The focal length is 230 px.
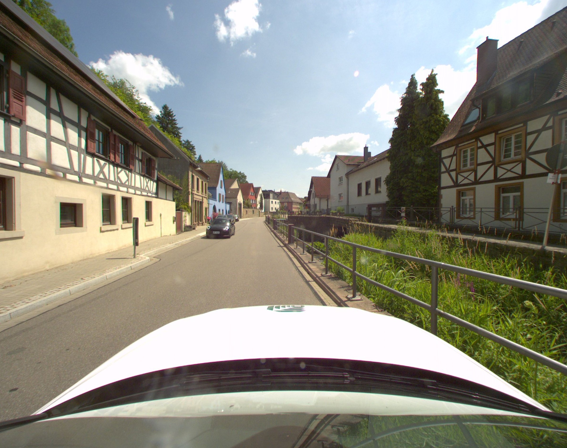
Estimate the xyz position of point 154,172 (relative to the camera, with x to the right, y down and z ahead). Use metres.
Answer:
(-8.12, -3.22, 14.35)

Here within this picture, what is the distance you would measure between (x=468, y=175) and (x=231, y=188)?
186 feet

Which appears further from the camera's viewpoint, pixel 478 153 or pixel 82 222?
pixel 478 153

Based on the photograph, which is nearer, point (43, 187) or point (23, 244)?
point (23, 244)

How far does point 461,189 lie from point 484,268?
1124 cm

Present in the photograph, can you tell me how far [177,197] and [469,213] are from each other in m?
23.2

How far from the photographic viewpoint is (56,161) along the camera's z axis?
258 inches

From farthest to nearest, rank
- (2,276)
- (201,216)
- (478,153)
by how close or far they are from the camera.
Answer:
(201,216), (478,153), (2,276)

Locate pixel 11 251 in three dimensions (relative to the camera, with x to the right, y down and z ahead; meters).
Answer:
(-6.12, 0.61, 5.15)

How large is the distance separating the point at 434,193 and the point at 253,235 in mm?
14695

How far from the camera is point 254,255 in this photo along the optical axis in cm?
945

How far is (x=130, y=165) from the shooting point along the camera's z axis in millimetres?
11065

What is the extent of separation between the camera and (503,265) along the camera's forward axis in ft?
18.7

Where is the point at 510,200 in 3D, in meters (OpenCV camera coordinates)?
(11.72, -1.22, 11.94)

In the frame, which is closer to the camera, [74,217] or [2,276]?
[2,276]

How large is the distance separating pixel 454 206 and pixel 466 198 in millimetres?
831

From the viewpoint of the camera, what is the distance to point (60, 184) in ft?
21.2

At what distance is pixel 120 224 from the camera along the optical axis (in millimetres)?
9865

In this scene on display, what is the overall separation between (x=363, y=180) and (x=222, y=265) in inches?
1052

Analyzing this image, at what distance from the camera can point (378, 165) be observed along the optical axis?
85.7 ft

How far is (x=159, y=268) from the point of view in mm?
7084

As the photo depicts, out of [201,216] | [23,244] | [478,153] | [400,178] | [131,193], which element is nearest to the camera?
[23,244]

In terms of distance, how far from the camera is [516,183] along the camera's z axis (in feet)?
38.1
